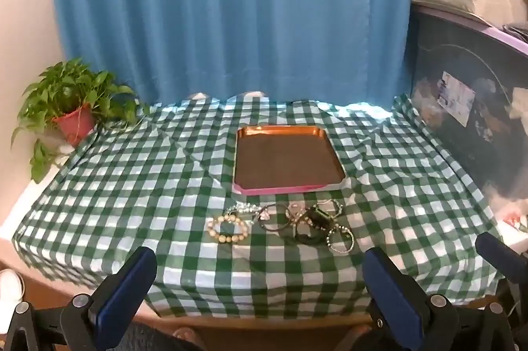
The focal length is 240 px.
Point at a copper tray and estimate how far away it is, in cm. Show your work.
Position in the image: (276, 158)
Edges: (235, 160), (337, 158)
Apparent size = sqrt((337 - 235)^2 + (160 - 158)^2) = 102 px
Physical size: about 25.6 cm
Distance = focal length * physical size / apparent size = 240 * 25.6 / 102 = 60.2 cm
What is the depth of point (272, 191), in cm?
50.6
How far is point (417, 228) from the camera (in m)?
0.419
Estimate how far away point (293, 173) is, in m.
0.557
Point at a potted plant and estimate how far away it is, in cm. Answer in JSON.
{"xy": [71, 98], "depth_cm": 56.8}
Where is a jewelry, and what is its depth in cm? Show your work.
Position in the image: (218, 236)
Edges: (207, 229), (247, 228)
Apparent size = sqrt((247 - 207)^2 + (229 - 228)^2) = 40 px
Physical size: about 7.5 cm
Distance = focal length * physical size / apparent size = 240 * 7.5 / 40 = 45.0 cm
